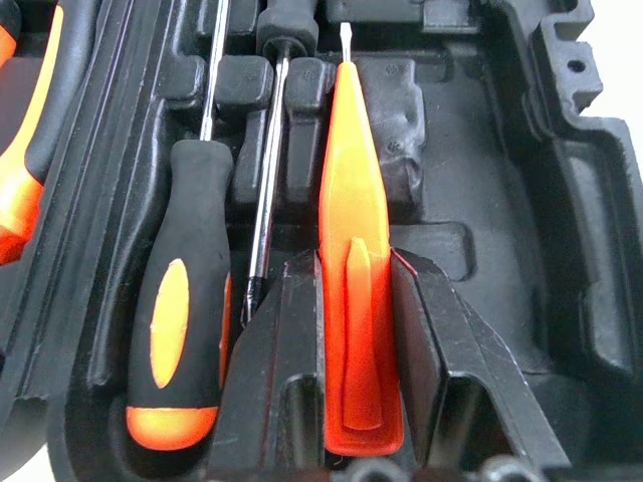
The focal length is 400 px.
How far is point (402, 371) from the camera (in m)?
0.08
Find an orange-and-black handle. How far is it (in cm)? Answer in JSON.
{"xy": [180, 331], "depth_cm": 9.0}
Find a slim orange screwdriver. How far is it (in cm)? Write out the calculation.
Location: (353, 301)
Edges: (319, 241), (389, 239)
Span in pixels = √((389 − 319)² + (241 − 239)²) = 70 px
Actual span ≈ 1.6 cm
Depth = focal length × actual span ÷ span in pixels = 400 × 1.6 ÷ 70 = 9.1 cm
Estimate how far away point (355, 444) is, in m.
0.08
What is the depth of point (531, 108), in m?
0.12
